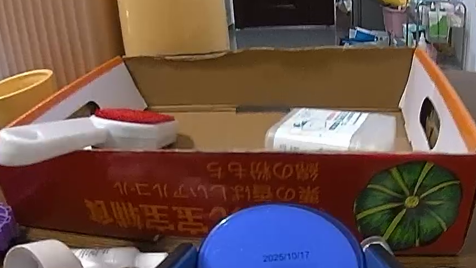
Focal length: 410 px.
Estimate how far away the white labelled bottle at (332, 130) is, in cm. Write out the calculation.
True size ≈ 9.1 cm
Edge pixels: (269, 130), (396, 130)
Size in the image = 396 - 269 = 127 px
Depth = focal length · true size / size in the image = 410 · 9.1 / 127 = 29.4 cm
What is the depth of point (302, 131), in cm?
28.9
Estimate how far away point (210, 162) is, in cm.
21.5
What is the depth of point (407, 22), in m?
2.172
